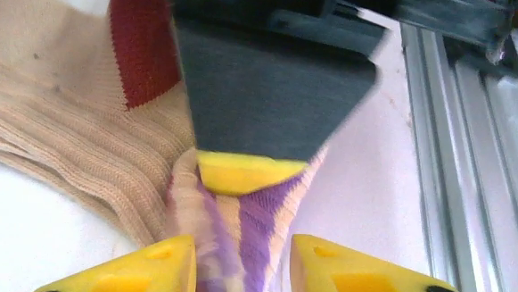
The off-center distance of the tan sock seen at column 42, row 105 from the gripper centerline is 8 centimeters to the left.
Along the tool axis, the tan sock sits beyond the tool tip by 6 centimeters.
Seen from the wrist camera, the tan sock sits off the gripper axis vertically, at 2 centimeters up.
